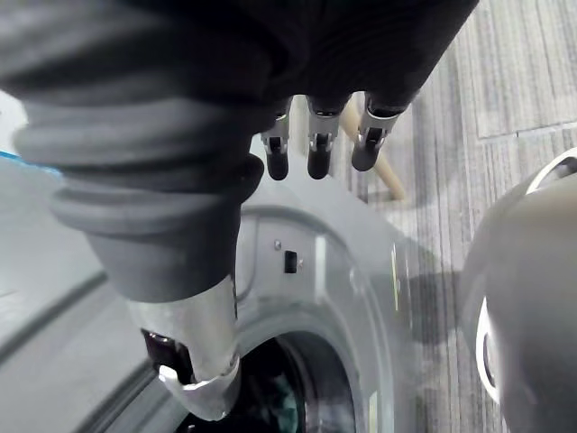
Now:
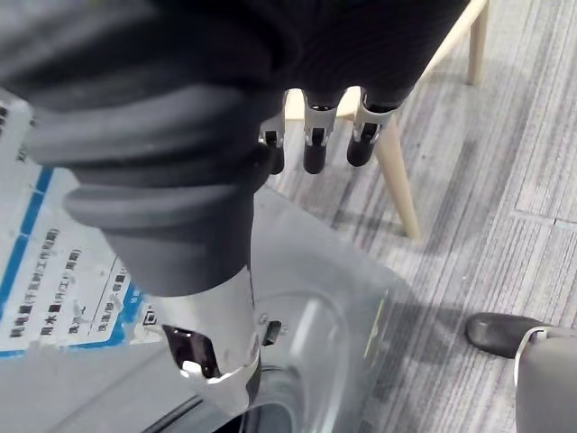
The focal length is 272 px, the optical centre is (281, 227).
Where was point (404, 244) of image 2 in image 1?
[396, 207]
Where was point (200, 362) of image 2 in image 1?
on the gripper
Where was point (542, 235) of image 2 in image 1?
[512, 150]
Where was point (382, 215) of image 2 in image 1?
[367, 189]
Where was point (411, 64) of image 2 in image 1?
on the gripper
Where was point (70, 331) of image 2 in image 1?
moved
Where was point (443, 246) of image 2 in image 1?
[430, 195]
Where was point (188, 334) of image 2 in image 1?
on the gripper
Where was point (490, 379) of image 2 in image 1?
hidden
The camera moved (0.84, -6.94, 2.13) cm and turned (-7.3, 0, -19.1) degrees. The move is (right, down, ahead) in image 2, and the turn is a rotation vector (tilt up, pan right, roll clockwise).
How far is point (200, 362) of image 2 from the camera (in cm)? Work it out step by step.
In image 1: it moves with the camera, so can't triangulate
Depth by eye ~ 6.8 cm
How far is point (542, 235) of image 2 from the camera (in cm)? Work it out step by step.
In image 1: (512, 150)
Lens distortion: small
Without the rotation = (512, 150) rotated by (7.3, 0, 19.1) degrees = (537, 196)
Shift in y = 196 - 235 = -39 px
Pixels from centre = 196 - 227 = -31 px
Depth = (focal length * move down - pixels from centre * move ahead) / shift = (272 * (-6.94) - (-31) * 2.13) / (-39) = (-1887.68 - (-66.03)) / (-39) = -1821.65 / (-39) = 46.7 cm
